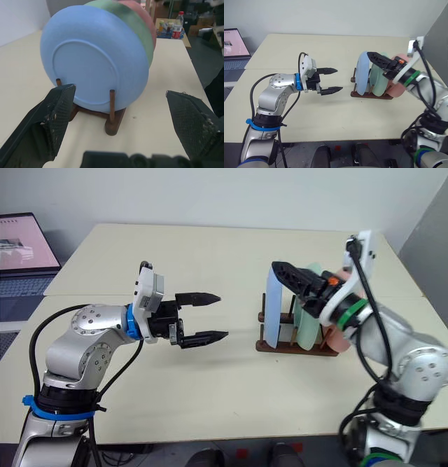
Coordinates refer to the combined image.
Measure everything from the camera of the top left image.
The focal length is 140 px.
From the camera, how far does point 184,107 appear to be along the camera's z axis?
0.258 ft

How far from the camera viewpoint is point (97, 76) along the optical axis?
184 millimetres

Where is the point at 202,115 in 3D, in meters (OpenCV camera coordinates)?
(0.043, 0.015, 0.065)

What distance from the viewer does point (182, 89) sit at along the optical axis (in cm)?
34.4

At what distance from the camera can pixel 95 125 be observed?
26.8 centimetres

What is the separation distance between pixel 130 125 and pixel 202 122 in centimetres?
20.9

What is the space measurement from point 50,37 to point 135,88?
0.128 m

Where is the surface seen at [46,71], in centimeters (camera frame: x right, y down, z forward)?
(-10.1, -2.1, 21.4)

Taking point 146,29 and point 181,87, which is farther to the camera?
point 181,87

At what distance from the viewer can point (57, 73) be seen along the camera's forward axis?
0.675 feet

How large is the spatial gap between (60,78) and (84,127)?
4.32 inches

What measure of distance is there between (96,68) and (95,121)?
13.5cm

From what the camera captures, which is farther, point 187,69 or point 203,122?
point 187,69

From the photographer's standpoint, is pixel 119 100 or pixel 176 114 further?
pixel 119 100

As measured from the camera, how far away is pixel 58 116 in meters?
0.069

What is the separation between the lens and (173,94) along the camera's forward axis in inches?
3.63

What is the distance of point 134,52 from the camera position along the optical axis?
16.4cm

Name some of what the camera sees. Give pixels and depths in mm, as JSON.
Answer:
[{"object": "round light blue plate", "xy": [94, 60], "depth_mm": 170}, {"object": "dark reddish-brown wooden rack", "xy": [114, 121], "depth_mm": 232}]
